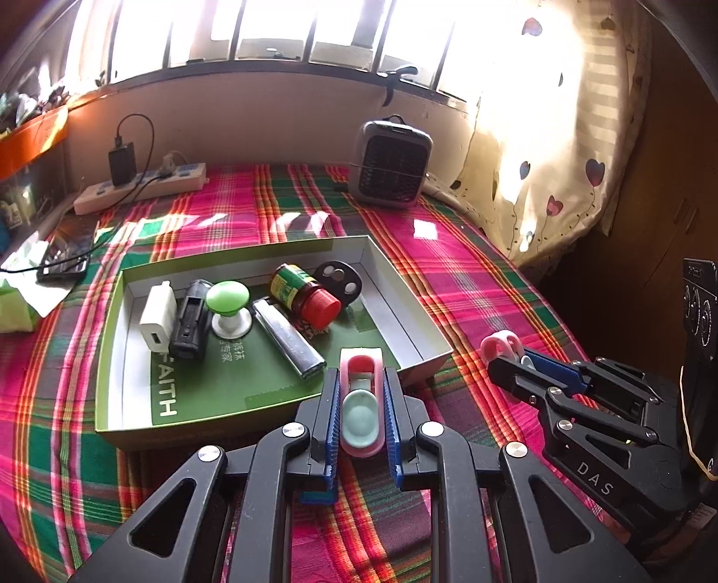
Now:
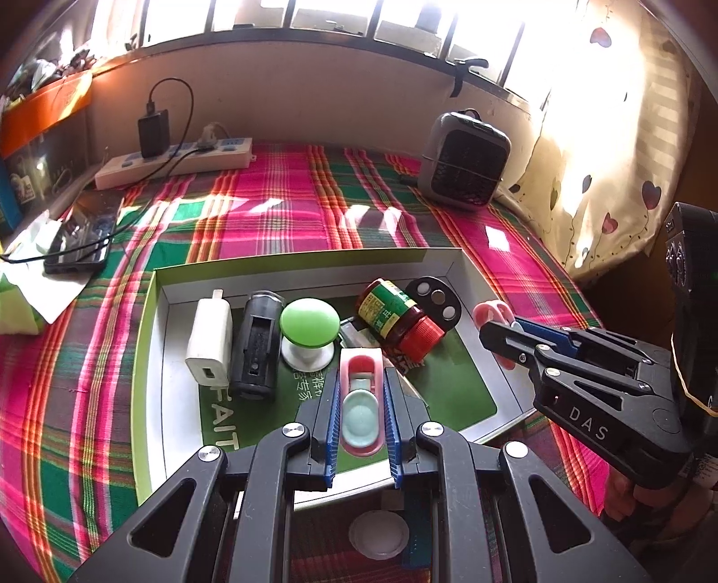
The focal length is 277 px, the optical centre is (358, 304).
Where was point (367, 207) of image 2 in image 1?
[298, 214]
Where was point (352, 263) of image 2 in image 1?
[271, 256]
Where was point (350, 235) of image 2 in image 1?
[279, 237]
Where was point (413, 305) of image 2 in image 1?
[310, 281]
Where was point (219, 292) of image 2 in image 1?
[167, 282]
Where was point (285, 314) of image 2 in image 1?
[209, 292]
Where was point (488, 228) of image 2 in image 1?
[417, 221]
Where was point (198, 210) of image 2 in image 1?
[158, 227]
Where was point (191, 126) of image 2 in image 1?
[153, 156]
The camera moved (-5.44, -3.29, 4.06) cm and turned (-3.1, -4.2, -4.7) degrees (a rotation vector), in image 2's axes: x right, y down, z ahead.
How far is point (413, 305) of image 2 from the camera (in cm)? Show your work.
Match in image 1: (310, 281)
Lens distortion: small
With the camera's turn undone = (310, 281) rotated by (3.1, 4.2, 4.7) degrees = (333, 263)
Shift in x = 333 − 413 = -80 px
Pixels from centre = 333 − 358 = -25 px
Depth = (focal length × move right − pixels from centre × move ahead) / shift = (277 × (-5.44) − (-25) × 4.06) / (-80) = (-1506.88 − (-101.5)) / (-80) = -1405.38 / (-80) = 17.6 cm
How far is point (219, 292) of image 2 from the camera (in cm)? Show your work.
Match in image 1: (167, 282)
Lens distortion: too large to triangulate
Depth by eye ≈ 15.7 cm
